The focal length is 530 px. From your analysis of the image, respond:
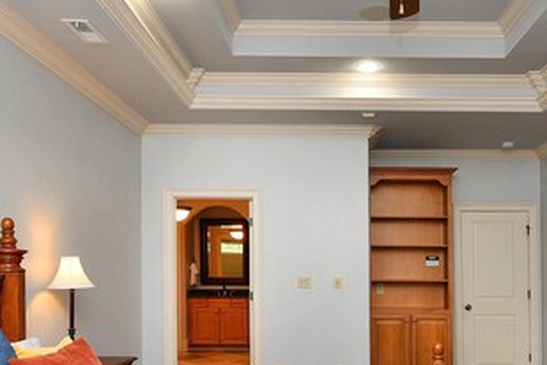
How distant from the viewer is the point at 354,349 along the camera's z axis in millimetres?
4748

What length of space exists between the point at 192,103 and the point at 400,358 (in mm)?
3199

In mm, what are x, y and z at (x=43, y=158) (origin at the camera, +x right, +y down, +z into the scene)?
(-1324, -122, 3338)

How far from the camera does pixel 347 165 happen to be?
4964 mm

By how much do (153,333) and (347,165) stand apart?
2.37 meters

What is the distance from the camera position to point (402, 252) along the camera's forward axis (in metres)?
5.63

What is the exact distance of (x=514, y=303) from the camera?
5.48 meters

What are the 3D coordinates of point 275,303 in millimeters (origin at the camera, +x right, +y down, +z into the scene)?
(29, 1129, 4879)

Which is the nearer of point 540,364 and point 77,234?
point 77,234

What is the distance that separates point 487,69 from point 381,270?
2.42 m

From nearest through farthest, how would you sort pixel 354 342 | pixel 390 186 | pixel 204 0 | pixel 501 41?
pixel 204 0, pixel 501 41, pixel 354 342, pixel 390 186

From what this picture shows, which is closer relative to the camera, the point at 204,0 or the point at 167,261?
the point at 204,0

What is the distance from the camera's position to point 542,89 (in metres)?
4.11

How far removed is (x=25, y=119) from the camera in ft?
10.4

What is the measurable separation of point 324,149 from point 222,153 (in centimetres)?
95

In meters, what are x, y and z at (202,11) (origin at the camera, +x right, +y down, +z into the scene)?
(-0.40, -0.99, 3.36)

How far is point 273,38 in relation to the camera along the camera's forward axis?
4.01 metres

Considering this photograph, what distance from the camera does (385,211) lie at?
566 centimetres

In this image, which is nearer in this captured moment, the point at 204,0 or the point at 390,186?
the point at 204,0

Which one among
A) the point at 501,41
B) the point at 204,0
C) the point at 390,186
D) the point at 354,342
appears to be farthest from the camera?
the point at 390,186

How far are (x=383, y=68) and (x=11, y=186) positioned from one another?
8.71 ft

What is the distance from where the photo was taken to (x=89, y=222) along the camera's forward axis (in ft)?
13.0

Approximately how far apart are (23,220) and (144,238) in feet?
6.56
